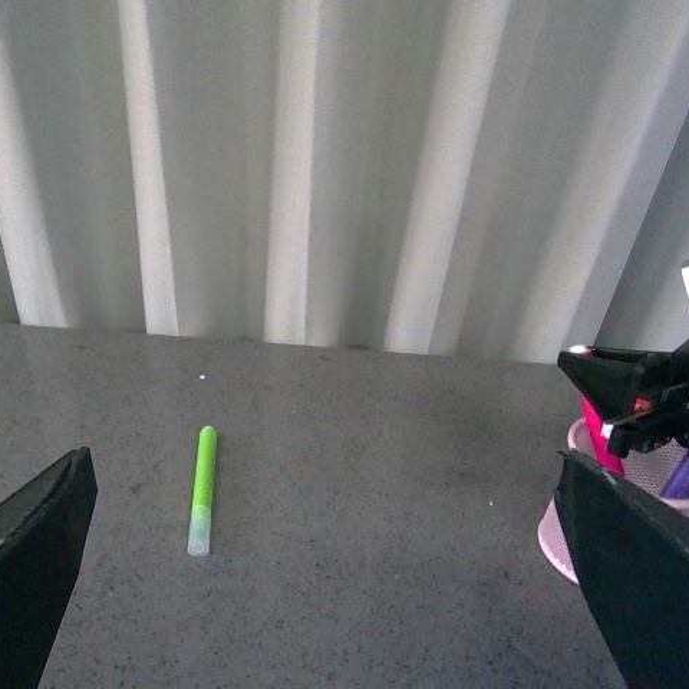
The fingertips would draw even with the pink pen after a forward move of 228 mm.
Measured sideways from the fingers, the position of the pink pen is 210 mm to the right.
